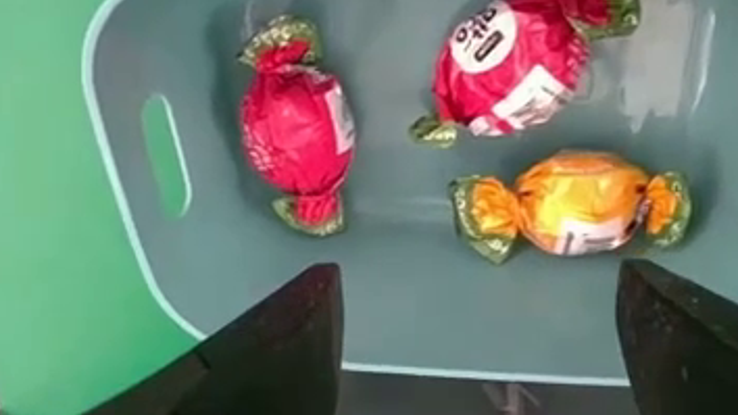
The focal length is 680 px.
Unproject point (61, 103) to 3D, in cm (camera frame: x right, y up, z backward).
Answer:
(-9.9, 3.4, -22.5)

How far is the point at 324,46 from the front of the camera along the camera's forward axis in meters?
0.192

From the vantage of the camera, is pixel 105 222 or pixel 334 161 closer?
pixel 334 161

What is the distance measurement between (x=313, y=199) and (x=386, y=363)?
0.055 m

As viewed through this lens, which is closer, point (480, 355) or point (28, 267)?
point (480, 355)

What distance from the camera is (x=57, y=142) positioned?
0.769 feet

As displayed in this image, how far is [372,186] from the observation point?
0.214 metres

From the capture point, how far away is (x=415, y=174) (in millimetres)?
208

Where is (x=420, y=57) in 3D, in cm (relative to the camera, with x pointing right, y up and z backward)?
(1.5, 4.2, -18.9)

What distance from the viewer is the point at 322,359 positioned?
9.1 cm

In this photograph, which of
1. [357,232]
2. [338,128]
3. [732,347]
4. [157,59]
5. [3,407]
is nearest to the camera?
[732,347]

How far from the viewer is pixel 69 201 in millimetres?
248

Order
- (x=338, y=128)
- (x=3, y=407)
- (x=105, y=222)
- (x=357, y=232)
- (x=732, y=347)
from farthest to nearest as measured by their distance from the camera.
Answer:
1. (x=3, y=407)
2. (x=105, y=222)
3. (x=357, y=232)
4. (x=338, y=128)
5. (x=732, y=347)

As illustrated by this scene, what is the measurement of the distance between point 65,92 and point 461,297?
0.142m

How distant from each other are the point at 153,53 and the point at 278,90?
35mm

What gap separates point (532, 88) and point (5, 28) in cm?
16.2

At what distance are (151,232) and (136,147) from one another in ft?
0.074

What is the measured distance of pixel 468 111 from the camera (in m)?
0.178

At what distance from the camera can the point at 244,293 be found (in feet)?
0.639

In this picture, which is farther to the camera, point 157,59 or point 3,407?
point 3,407

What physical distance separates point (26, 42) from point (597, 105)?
17.4cm

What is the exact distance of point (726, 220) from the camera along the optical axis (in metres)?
0.170

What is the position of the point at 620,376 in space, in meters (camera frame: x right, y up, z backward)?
(0.062, -0.042, -0.165)
